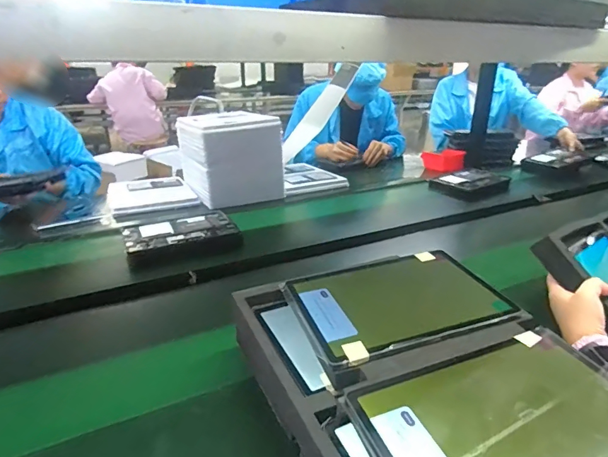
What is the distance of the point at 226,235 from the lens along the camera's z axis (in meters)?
0.978

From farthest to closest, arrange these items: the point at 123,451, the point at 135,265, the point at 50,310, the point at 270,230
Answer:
the point at 270,230 → the point at 135,265 → the point at 50,310 → the point at 123,451

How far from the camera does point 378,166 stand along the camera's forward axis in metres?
1.591

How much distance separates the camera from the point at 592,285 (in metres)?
0.512

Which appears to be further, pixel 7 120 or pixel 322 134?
pixel 322 134

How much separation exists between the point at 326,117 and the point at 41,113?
919mm

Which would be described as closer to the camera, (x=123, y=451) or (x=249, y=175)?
(x=123, y=451)

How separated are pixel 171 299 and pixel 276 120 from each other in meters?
0.615

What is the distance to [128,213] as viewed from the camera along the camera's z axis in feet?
3.696

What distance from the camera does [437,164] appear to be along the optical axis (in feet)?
5.051

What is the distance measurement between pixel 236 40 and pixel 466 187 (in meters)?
1.079

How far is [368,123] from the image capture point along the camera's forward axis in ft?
5.541

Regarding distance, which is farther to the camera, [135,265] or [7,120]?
[7,120]

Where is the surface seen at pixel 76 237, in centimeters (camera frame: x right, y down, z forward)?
(-55.2, 2.1, 100.1)

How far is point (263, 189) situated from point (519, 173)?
1011 mm

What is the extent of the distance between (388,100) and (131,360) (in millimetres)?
1445

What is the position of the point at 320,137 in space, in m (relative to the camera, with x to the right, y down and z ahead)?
(0.064, -0.361, 1.632)

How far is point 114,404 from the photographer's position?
54.8 centimetres

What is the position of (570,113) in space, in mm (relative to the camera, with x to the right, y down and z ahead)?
(1314, -564, 2032)

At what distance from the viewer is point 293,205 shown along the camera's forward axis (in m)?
1.274

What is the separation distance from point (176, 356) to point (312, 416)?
0.278m

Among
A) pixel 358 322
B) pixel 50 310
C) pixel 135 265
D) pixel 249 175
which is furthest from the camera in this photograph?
pixel 249 175

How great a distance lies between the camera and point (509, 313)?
496 mm
